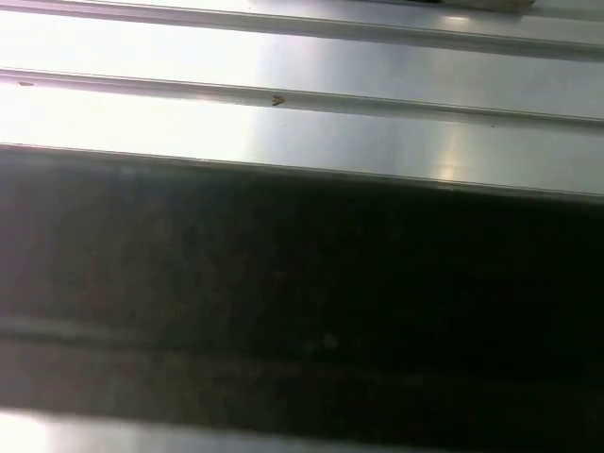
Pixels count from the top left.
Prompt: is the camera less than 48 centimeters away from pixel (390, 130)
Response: yep

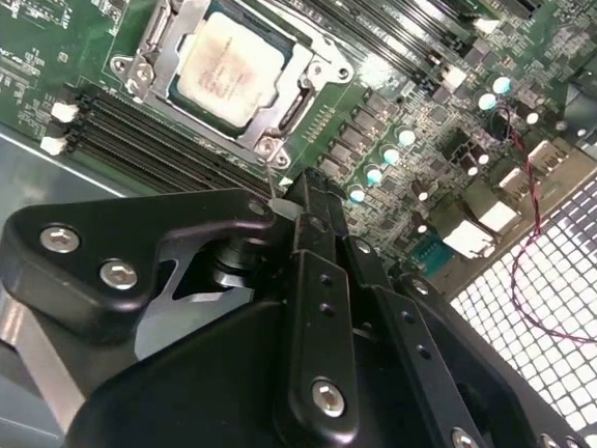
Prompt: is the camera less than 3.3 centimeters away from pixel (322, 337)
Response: nope

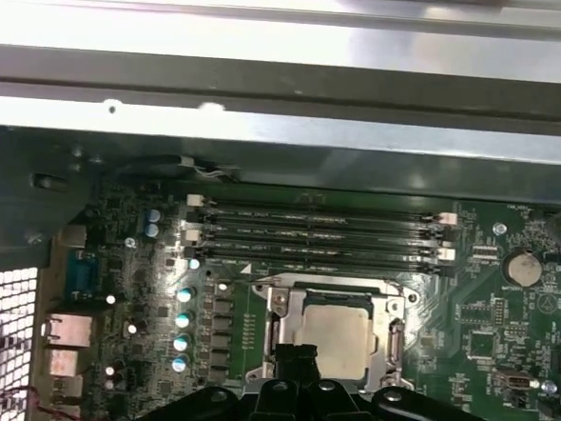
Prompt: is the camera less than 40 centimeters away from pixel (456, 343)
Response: yep

